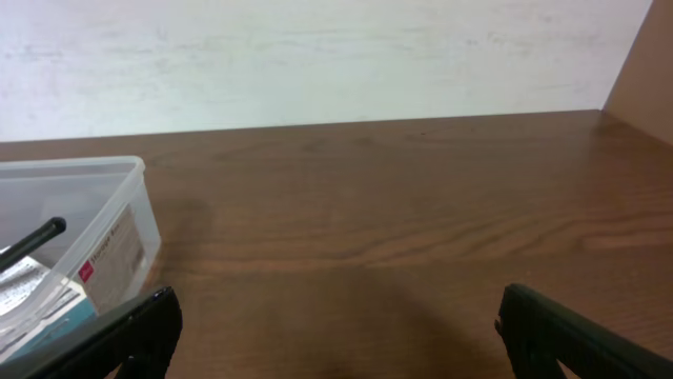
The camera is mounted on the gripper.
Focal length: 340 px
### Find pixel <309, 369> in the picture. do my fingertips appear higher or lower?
higher

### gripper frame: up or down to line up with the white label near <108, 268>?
down

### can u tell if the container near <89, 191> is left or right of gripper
left

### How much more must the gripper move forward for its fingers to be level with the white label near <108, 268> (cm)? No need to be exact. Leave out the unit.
14

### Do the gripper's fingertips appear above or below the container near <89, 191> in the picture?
below

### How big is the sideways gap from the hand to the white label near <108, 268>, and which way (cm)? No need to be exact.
17 left

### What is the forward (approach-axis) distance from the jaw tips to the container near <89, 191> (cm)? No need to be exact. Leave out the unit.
22

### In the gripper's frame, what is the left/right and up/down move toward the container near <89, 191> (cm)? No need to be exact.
23 left and 7 down

